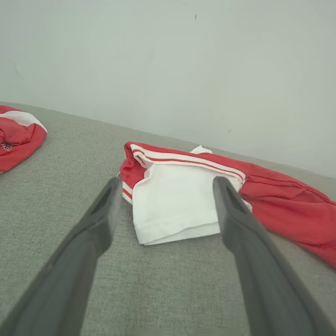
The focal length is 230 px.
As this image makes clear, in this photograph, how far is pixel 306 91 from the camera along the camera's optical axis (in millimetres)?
623

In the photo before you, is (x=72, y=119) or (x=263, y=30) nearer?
(x=72, y=119)

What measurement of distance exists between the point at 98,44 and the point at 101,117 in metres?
0.178

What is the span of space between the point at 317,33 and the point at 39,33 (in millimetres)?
675

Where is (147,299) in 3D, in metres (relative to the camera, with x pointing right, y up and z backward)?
(-0.017, -0.111, -0.186)

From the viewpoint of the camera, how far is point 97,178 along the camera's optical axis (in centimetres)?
28.9

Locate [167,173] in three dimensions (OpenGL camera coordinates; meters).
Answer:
(0.000, -0.007, -0.271)

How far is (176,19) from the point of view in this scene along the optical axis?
0.537 metres

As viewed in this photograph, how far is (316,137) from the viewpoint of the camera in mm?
686

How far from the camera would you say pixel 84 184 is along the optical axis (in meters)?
0.274

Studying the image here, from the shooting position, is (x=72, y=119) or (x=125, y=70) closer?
(x=72, y=119)

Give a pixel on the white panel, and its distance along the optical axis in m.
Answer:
[173,200], 0.243 m

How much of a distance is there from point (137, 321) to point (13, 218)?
15.1 centimetres

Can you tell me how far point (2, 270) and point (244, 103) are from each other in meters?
0.629

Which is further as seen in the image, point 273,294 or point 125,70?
point 125,70

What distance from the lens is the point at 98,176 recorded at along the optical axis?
29.3 cm

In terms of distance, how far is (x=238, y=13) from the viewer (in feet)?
1.758

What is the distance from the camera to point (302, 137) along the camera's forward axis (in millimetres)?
686
